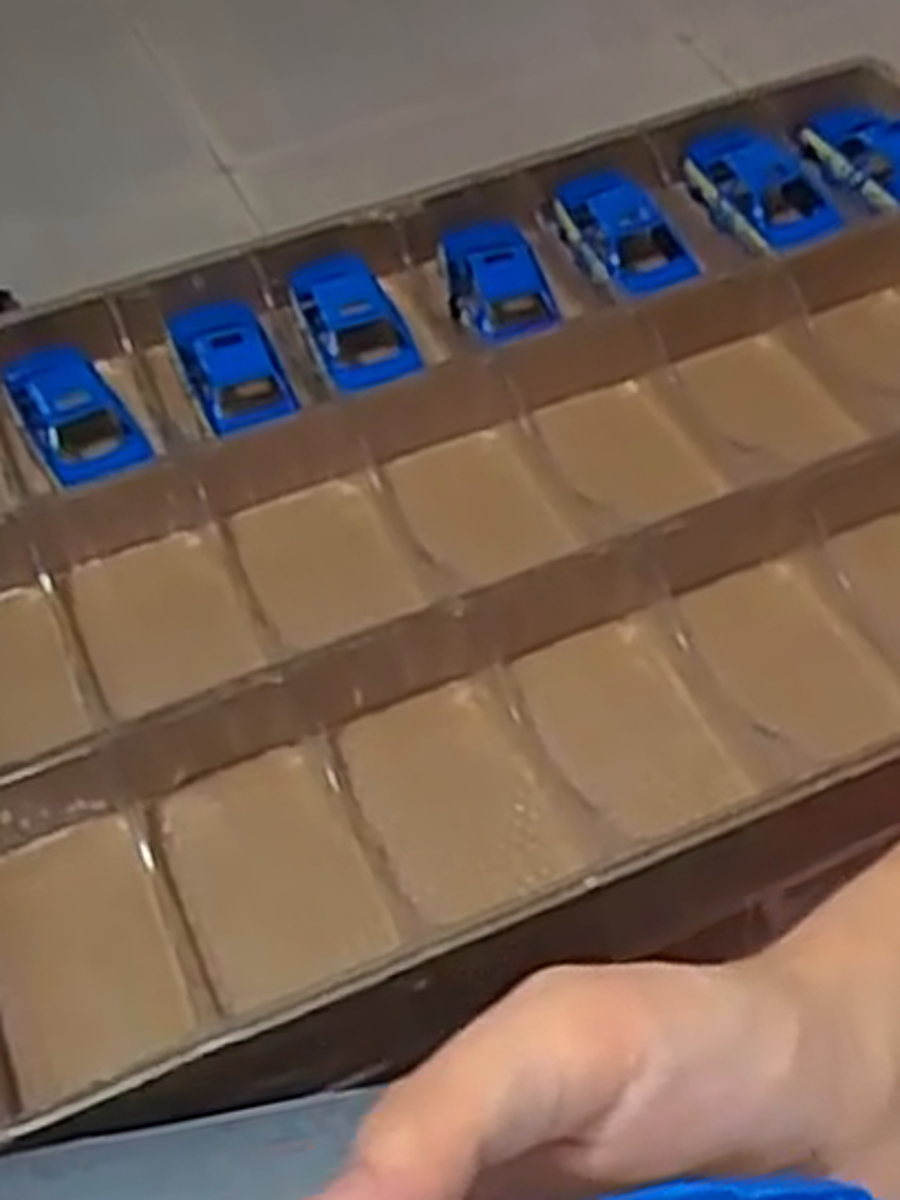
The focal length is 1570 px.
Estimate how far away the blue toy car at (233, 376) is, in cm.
82.4
